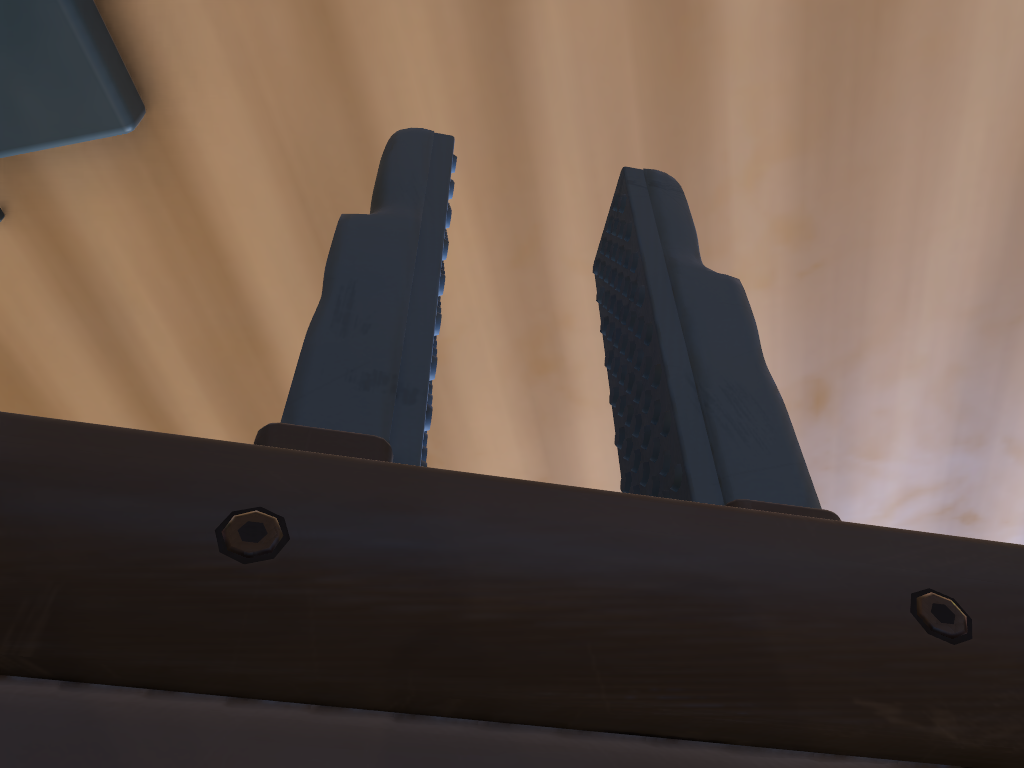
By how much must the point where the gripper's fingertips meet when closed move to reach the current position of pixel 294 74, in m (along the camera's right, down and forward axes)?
(-0.061, -0.053, 0.090)

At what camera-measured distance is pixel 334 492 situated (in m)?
0.06

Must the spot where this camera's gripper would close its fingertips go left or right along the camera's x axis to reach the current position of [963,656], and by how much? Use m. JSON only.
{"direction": "right", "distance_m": 0.030}

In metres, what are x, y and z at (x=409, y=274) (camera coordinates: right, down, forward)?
(-0.013, -0.013, 0.108)

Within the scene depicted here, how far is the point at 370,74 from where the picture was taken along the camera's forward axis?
0.24 m

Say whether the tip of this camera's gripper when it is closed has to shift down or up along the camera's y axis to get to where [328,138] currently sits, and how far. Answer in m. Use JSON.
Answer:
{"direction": "up", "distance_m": 0.039}

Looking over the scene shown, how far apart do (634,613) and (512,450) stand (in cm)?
27.4

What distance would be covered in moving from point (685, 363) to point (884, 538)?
1.55 inches

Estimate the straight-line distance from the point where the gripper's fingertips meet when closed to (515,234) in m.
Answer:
0.12

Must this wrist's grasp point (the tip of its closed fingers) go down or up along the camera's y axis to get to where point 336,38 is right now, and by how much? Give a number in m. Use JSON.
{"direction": "up", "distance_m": 0.060}

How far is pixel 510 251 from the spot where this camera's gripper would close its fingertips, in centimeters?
12.8

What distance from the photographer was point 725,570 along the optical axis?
0.215 ft

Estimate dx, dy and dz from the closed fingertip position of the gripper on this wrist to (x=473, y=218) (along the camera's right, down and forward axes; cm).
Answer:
(-1.4, -2.0, 12.0)

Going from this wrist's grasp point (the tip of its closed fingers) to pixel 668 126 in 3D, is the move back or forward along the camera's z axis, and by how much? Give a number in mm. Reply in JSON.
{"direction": "forward", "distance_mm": 100}

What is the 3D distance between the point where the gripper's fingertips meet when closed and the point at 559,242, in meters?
0.13

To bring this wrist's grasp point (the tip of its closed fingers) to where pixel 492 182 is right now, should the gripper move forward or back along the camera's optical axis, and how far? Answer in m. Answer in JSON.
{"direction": "forward", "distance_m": 0.112}

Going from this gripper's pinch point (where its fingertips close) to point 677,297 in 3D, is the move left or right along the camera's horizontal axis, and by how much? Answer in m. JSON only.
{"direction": "right", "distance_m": 0.019}

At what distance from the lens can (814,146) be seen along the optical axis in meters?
0.25

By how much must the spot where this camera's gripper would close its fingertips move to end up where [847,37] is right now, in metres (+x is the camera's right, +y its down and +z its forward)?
(0.086, -0.061, 0.084)

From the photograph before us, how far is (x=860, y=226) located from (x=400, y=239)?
201 millimetres
